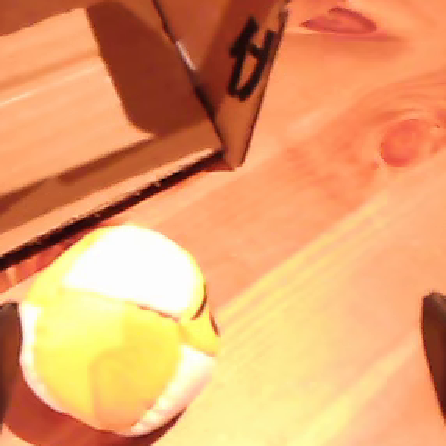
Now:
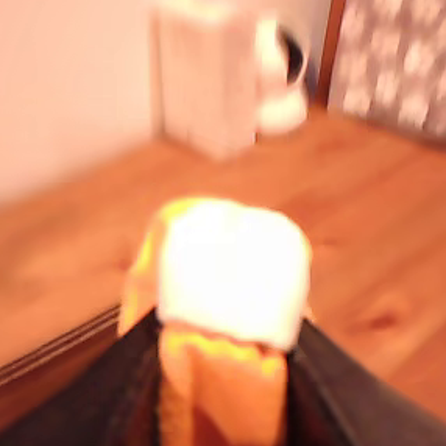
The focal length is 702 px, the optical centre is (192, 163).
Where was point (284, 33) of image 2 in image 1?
out of view
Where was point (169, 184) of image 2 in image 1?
out of view
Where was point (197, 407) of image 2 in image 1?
moved
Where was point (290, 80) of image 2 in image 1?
out of view
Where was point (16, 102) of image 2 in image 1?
out of view
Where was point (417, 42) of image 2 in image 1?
out of view
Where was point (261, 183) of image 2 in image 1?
out of view
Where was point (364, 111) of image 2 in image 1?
out of view
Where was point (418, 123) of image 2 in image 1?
out of view
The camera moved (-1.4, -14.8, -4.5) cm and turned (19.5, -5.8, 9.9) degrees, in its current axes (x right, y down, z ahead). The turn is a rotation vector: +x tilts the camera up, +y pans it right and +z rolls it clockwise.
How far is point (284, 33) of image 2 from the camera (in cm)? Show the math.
Same point in image 1: out of view, so can't triangulate
Estimated depth ≈ 72.6 cm
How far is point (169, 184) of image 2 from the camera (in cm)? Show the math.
Same point in image 1: out of view, so can't triangulate
Estimated depth ≈ 67.8 cm
